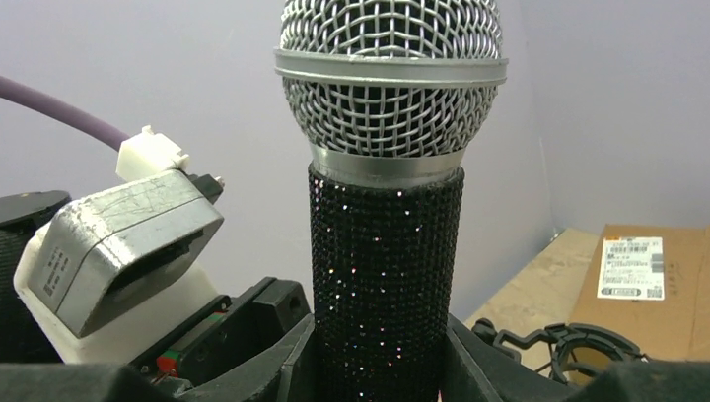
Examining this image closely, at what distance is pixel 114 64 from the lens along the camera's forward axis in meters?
0.457

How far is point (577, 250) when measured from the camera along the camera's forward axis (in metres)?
0.800

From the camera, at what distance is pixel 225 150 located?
1.728 ft

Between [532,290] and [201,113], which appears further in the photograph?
[532,290]

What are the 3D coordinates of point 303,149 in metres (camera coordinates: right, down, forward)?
(-0.067, -0.068, 0.576)

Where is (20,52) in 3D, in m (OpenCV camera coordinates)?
(-0.308, -0.137, 0.420)

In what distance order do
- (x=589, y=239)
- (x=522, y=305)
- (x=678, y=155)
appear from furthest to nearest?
1. (x=589, y=239)
2. (x=522, y=305)
3. (x=678, y=155)

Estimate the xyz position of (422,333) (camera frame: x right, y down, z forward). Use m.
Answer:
(0.017, 0.032, 0.102)

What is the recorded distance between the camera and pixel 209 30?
19.47 inches

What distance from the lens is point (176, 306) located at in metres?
0.168

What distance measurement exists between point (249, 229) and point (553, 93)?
56.8cm

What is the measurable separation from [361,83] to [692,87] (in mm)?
679

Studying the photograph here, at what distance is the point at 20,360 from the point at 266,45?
0.430m

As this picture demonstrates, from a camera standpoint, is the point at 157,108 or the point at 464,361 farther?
the point at 157,108

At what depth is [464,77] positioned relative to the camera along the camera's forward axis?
7.9cm

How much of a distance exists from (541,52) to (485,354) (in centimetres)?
75.0

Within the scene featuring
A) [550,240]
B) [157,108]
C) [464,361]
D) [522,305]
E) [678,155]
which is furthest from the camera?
[550,240]

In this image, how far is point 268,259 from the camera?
1.906ft

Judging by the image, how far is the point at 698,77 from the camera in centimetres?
54.3

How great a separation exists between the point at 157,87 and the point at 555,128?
25.87 inches

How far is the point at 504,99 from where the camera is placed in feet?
2.429

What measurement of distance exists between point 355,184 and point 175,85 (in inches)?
18.08

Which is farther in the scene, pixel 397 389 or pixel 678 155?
pixel 678 155
